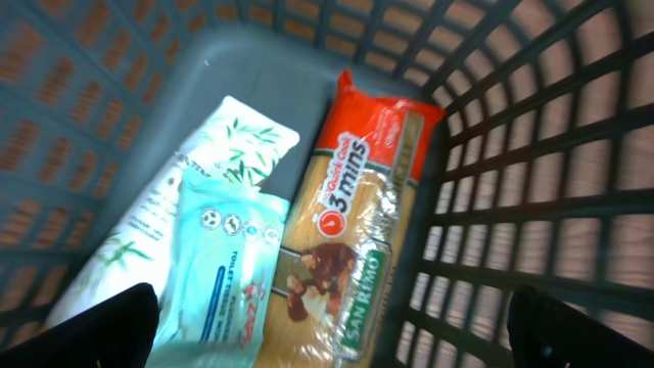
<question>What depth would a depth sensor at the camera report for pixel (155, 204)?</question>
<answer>213 millimeters</answer>
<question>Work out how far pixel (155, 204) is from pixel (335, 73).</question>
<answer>173 millimeters</answer>
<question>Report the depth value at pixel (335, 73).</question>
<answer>281 millimeters</answer>
